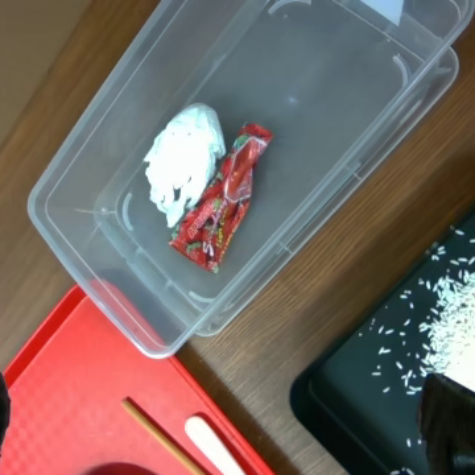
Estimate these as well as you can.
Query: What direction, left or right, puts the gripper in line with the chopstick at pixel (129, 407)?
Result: left
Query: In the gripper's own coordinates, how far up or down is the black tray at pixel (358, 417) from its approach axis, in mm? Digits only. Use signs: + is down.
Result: 213
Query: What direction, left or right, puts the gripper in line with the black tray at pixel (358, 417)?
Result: right
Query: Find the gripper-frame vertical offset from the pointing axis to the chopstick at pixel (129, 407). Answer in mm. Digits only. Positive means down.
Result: 264
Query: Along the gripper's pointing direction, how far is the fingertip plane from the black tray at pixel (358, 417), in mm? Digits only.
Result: 189
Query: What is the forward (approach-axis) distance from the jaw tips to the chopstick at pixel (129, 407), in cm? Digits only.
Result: 24.8
